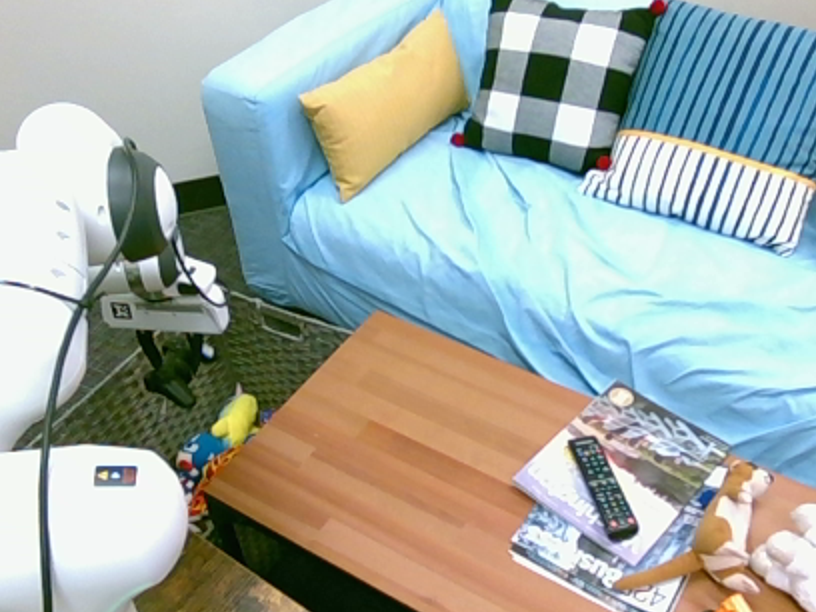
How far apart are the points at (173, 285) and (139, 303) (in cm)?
17.8
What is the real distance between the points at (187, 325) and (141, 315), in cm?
7.4
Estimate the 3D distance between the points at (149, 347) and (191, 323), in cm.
10.3
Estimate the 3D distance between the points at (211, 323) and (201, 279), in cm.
8.0
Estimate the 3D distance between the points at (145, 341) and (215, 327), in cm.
13.3
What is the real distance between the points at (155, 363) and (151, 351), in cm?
2.6
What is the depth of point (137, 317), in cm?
131.1
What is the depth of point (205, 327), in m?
1.315
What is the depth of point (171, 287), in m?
1.149
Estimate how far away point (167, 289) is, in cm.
115.1
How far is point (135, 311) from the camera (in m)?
1.303
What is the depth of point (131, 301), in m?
1.294
